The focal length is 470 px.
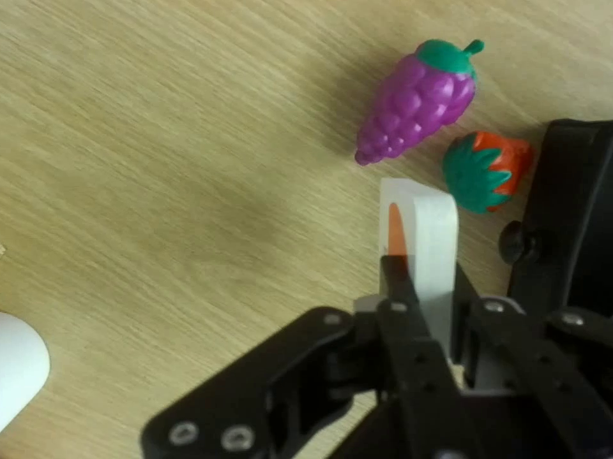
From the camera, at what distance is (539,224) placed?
0.25 metres

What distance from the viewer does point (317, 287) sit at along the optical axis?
0.30m

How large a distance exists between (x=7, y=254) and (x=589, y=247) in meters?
0.36

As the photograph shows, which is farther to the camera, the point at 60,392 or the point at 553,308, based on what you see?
the point at 60,392

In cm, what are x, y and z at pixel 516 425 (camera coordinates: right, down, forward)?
(3.9, 3.7, 8.5)

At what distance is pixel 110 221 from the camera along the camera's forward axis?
0.983 ft

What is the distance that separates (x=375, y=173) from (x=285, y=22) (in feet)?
0.33

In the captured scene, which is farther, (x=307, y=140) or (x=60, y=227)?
(x=60, y=227)

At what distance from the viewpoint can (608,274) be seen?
0.28m

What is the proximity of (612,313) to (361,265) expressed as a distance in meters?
0.16

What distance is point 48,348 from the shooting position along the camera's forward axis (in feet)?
1.06

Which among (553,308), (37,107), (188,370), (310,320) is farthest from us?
(188,370)

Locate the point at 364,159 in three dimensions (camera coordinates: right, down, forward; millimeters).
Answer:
(32, -39, 258)

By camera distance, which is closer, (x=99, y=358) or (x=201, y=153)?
(x=201, y=153)

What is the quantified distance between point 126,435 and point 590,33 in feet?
1.28

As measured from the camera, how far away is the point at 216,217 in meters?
0.29

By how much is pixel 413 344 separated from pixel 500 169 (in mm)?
161

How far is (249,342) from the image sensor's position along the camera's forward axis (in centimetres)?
31.3

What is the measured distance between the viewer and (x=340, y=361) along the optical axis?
0.12 m

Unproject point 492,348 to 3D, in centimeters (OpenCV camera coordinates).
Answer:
(4.4, 2.8, 10.9)

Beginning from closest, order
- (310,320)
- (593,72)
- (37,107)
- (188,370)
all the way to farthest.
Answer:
(310,320) → (593,72) → (37,107) → (188,370)

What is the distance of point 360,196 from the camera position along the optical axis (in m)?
0.28

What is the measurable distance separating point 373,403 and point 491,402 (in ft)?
0.79
